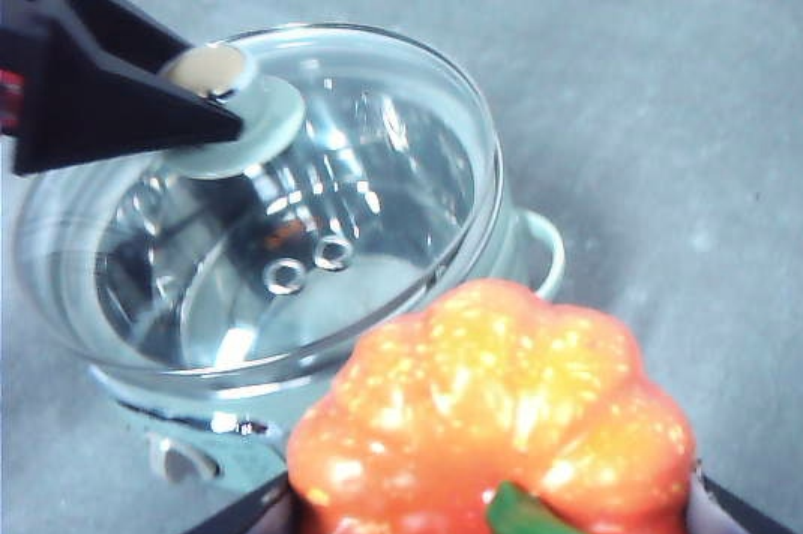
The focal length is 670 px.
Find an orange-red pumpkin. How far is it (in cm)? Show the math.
Position in the image: (497, 479)
Edge pixels: (290, 481), (689, 477)
Size in the image = √((689 − 290)² + (481 − 477)²) = 399 px
Real size ≈ 6.5 cm
Depth = focal length × real size / size in the image = 670 × 6.5 / 399 = 10.9 cm
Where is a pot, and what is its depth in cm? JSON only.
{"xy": [227, 407], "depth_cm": 30.0}
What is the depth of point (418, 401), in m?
0.110
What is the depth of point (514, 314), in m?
0.118
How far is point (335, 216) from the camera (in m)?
0.465
